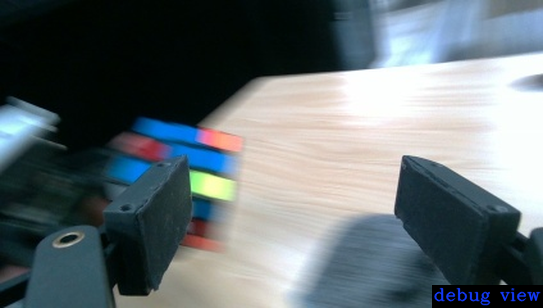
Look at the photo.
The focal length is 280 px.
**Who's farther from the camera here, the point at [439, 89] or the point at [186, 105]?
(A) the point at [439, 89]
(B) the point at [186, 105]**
B

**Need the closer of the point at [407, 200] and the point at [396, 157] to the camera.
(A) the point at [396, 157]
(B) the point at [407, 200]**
B

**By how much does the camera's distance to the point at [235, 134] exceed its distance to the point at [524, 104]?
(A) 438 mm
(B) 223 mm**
B

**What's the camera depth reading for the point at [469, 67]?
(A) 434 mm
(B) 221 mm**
A

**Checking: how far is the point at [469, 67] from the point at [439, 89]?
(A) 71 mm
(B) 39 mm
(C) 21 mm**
A

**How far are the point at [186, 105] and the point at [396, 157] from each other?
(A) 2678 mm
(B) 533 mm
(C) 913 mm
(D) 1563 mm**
C

